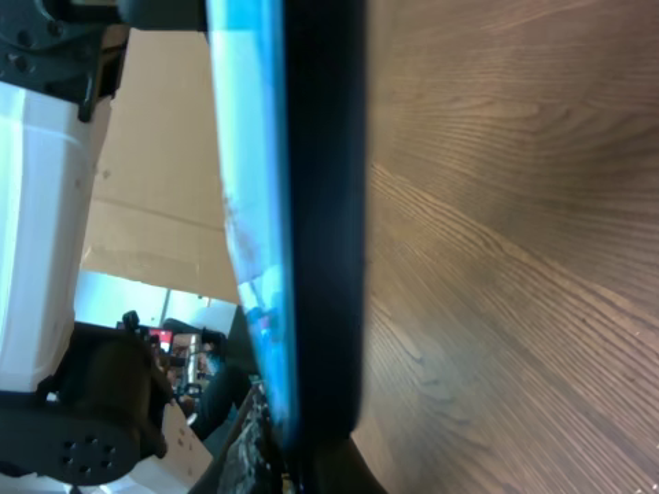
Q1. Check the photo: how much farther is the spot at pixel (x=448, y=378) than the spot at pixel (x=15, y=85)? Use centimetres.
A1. 27 centimetres

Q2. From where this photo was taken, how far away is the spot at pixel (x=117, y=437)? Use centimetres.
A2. 27 centimetres

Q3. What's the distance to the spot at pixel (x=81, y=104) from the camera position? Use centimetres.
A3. 20 centimetres

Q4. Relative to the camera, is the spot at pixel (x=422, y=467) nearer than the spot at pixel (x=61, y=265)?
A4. No

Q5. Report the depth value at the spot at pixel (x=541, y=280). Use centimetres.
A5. 38 centimetres

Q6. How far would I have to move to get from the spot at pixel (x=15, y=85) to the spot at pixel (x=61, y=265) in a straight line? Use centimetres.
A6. 10 centimetres

